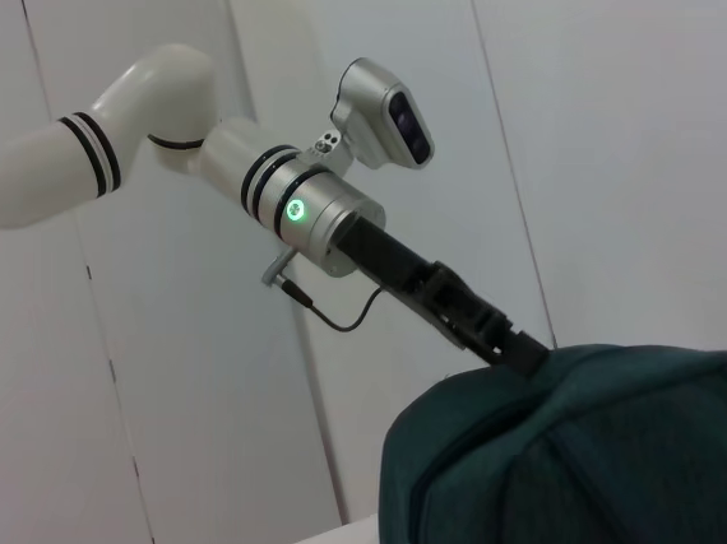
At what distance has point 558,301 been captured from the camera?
82.0 cm

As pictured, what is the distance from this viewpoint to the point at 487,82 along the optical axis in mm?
820

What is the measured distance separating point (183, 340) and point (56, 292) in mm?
258

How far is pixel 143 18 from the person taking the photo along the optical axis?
60.73 inches

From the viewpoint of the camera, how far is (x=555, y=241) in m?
0.794

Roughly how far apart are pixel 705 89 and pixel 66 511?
138.1 centimetres

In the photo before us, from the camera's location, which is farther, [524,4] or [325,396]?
[325,396]

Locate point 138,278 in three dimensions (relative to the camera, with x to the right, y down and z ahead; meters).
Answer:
(-0.451, 0.013, 1.549)

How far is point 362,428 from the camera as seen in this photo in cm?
147.6

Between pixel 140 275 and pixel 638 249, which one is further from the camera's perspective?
pixel 140 275

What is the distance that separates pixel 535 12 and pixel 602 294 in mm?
276

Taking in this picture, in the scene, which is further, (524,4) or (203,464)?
(203,464)

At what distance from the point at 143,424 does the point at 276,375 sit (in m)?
0.285

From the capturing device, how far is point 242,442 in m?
1.624

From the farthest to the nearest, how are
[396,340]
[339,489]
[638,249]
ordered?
[339,489] → [396,340] → [638,249]

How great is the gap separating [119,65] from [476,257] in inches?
37.10

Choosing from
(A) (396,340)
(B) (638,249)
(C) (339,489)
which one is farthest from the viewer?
(C) (339,489)

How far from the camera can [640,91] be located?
2.108ft

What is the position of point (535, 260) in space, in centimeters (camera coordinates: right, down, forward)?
(18.4, -1.2, 83.1)

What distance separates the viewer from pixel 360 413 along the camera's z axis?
57.73 inches

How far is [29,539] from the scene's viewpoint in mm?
1487

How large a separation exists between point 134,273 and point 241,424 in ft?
1.266

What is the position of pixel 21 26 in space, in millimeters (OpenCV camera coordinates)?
(-649, -467, 1476)
